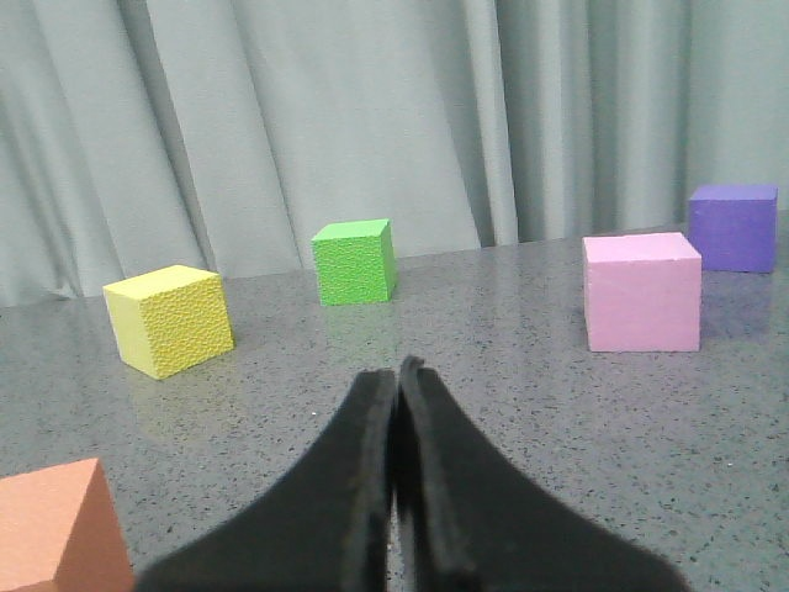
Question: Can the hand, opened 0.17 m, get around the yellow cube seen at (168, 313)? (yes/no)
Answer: Yes.

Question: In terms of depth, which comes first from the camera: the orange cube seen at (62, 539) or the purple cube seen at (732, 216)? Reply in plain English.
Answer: The orange cube is closest.

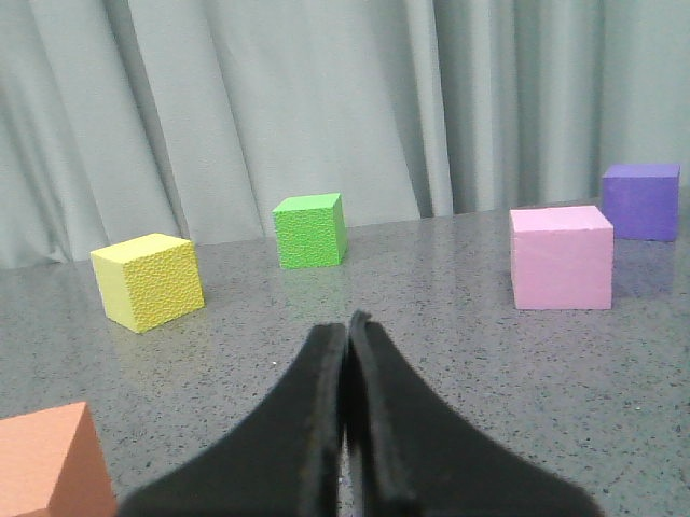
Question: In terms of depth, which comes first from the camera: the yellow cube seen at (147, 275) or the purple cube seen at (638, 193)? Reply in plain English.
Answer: The yellow cube is closest.

